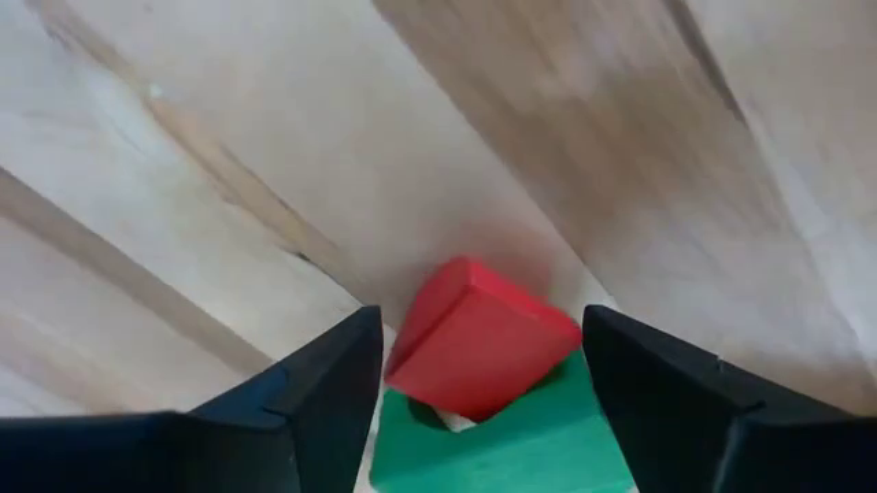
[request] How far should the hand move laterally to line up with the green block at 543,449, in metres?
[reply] right 0.011
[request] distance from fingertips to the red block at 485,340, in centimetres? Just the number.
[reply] 1.2
